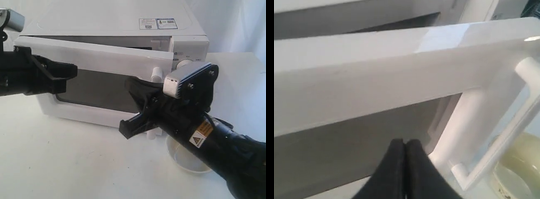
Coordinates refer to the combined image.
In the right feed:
Q1. how far apart point (x=467, y=0) and point (x=509, y=186)
Use cm. Round it. Spell it out.
A1. twenty-eight centimetres

Q2. Depth to point (x=424, y=161), please. Use cm. Round it. Spell it out.
A2. ten centimetres

Q3. Straight-line distance, point (x=450, y=6) to point (x=529, y=7) (cm)? Round it. Spell it out.
A3. two hundred seven centimetres

Q4. How far back from the lens is point (x=450, y=6) (cm)? Round it. Spell it out.
A4. twenty-five centimetres

Q5. Please verify whether the lens is less than 400 centimetres from point (x=529, y=7).
A5. yes

